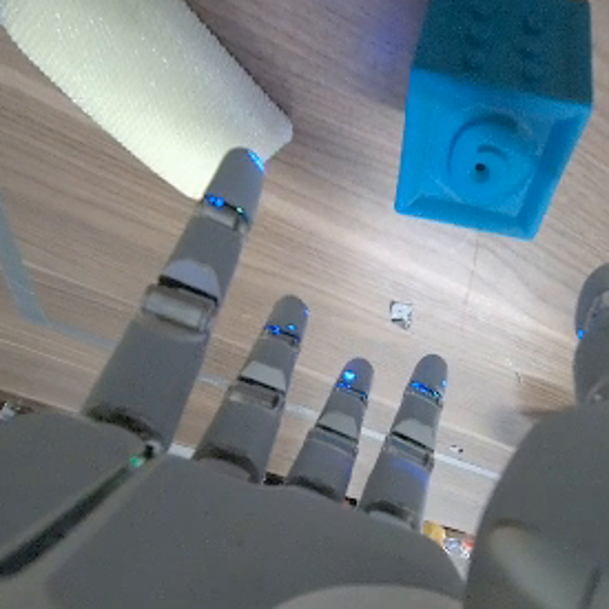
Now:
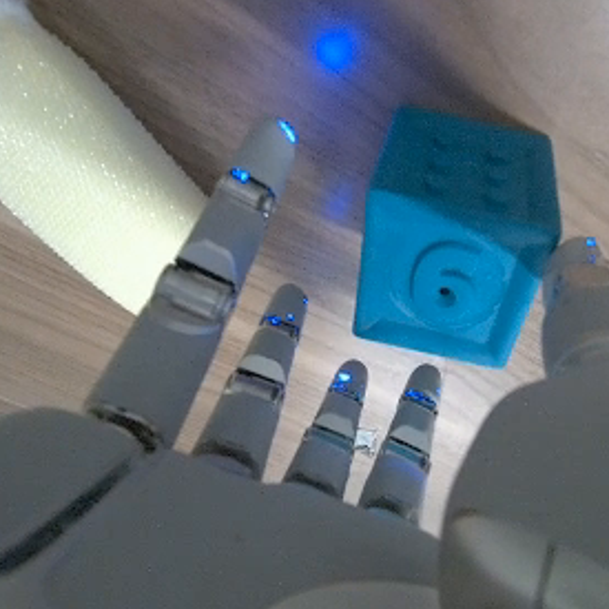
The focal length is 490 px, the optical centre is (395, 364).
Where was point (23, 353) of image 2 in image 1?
[86, 236]
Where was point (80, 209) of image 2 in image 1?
[136, 95]
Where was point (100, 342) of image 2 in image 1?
[155, 224]
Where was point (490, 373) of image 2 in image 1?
[519, 245]
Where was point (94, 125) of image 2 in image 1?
[143, 7]
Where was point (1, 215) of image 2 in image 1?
[57, 102]
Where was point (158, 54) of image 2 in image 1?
out of view
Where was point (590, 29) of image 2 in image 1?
out of view
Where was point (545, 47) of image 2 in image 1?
out of view
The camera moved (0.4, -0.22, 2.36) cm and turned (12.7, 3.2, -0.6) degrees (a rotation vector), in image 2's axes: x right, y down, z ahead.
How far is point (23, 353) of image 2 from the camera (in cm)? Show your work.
In image 1: (86, 236)
Lens distortion: small, but non-square pixels can throw off triangulation
Estimated depth ≈ 29.6 cm
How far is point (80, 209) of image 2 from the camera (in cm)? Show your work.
In image 1: (136, 95)
Lens distortion: small, but non-square pixels can throw off triangulation
Estimated depth ≈ 18.8 cm
